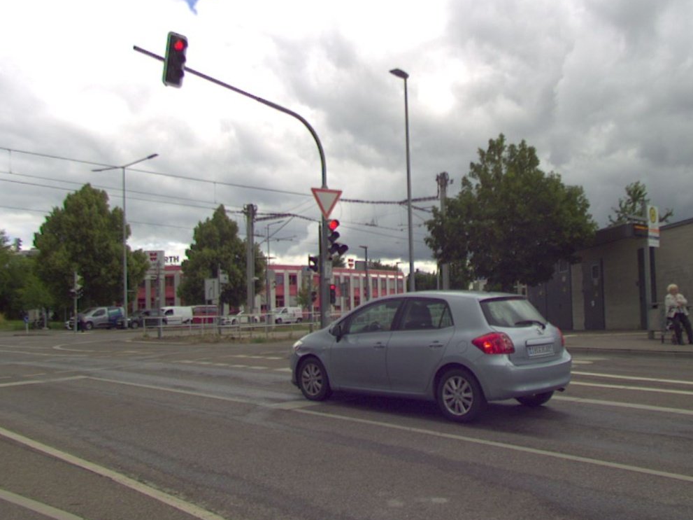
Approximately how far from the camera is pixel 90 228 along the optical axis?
62282 mm

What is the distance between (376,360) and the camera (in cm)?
883

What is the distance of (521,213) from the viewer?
77.9ft

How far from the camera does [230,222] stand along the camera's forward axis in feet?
251

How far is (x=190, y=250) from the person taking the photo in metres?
75.2

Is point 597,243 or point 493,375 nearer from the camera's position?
point 493,375

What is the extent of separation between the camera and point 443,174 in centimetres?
3886

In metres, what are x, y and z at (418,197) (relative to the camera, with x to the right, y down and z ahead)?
(4.09, -3.43, 39.37)

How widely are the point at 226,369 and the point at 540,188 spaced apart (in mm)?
14366

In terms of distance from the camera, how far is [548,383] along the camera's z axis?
26.0 feet

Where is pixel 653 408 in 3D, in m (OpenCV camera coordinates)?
(3.72, 1.73, 8.24)

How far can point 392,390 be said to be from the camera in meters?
8.80

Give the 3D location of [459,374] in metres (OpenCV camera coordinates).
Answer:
(1.30, 1.28, 7.96)

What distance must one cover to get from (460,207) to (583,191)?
4.53 meters

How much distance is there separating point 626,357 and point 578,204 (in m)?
11.6

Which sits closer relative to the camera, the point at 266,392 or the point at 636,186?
the point at 266,392

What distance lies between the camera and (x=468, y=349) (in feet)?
25.6

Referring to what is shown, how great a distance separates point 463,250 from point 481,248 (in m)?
1.03

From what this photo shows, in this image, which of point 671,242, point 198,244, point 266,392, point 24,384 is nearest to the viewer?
point 266,392

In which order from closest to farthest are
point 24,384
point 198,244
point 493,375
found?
point 493,375 < point 24,384 < point 198,244

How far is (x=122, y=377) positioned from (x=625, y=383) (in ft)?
30.0

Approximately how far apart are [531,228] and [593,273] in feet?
14.8

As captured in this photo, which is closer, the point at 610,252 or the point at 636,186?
the point at 610,252
